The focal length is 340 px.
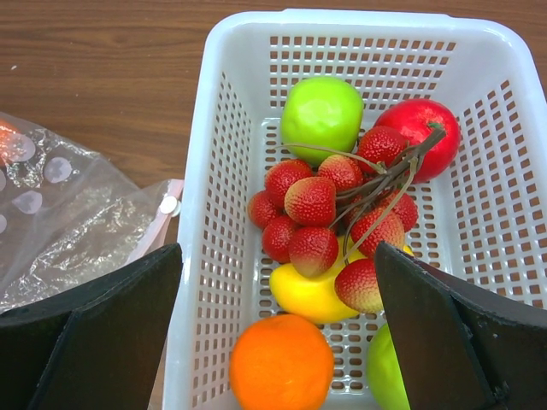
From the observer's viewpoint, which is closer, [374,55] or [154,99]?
[374,55]

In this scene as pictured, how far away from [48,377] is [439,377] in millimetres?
92

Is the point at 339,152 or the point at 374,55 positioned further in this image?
the point at 374,55

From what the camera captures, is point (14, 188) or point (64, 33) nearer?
point (14, 188)

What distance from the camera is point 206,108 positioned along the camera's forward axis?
0.805 feet

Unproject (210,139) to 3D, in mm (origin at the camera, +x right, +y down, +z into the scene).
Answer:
(-51, -52, 246)

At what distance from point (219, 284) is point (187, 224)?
0.060 m

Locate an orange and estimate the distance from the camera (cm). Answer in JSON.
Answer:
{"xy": [282, 363], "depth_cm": 21.8}

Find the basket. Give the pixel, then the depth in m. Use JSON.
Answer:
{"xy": [359, 21], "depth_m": 0.276}

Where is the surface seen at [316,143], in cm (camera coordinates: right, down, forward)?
(3.1, -5.6, 28.6)

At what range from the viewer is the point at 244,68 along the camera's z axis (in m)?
0.298

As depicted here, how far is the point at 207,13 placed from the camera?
0.414m

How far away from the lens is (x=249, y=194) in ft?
1.061

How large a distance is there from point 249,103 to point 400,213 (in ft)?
0.589

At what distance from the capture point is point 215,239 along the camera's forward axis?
251mm

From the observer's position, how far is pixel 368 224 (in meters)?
0.235

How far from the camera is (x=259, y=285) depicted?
0.305m

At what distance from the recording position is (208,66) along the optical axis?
255 mm

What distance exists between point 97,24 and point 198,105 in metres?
0.275
